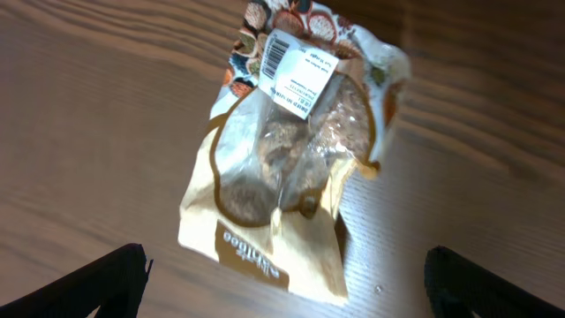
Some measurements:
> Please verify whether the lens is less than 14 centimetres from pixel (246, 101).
No
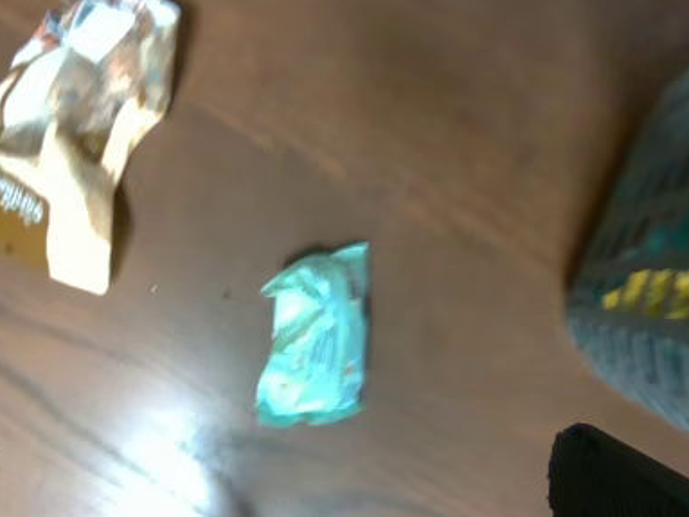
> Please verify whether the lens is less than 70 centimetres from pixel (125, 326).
Yes
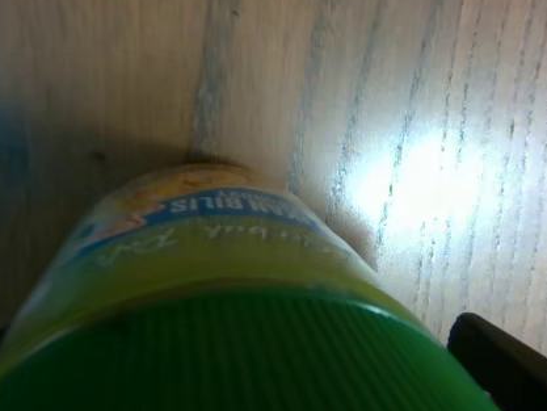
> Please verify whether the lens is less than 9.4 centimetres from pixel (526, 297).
No
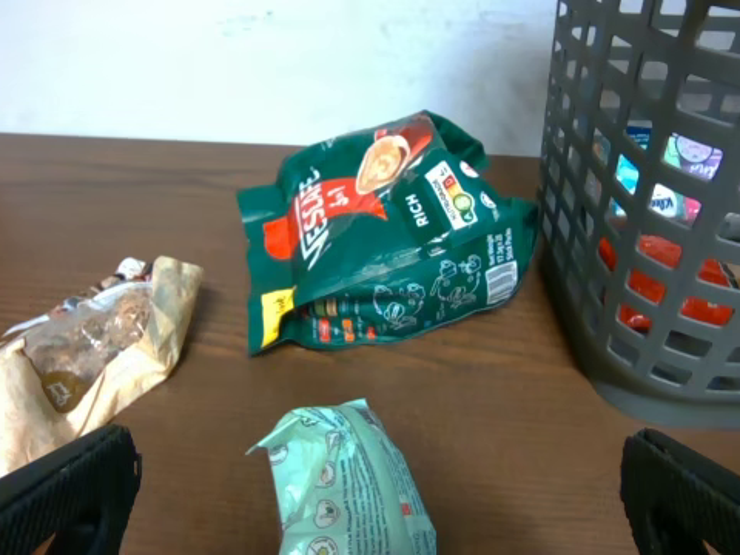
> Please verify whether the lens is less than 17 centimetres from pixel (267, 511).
No
